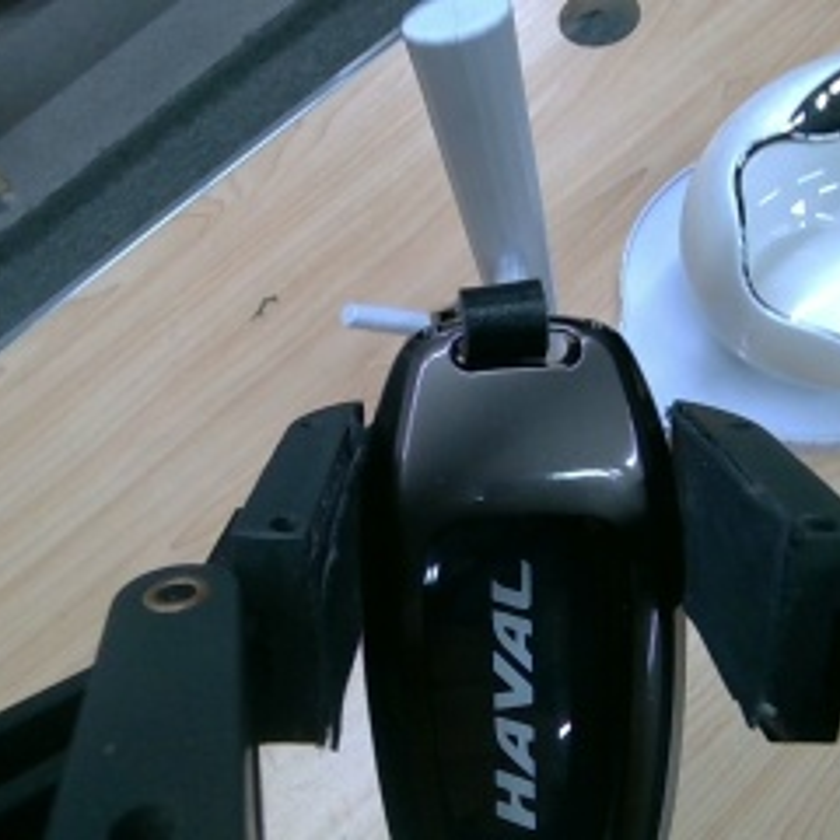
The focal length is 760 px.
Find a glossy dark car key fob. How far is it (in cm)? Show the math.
Location: (519, 519)
Opposite edges: (366, 571), (673, 560)
Apparent span = sqrt((673 - 366)^2 + (571 - 560)^2) = 307 px
True span ≈ 3.8 cm
Distance from the camera = focal length * true span / apparent span = 760 * 3.8 / 307 = 9.4 cm
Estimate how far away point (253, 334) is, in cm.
43.2
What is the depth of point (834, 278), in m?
0.356
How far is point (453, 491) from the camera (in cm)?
9.2
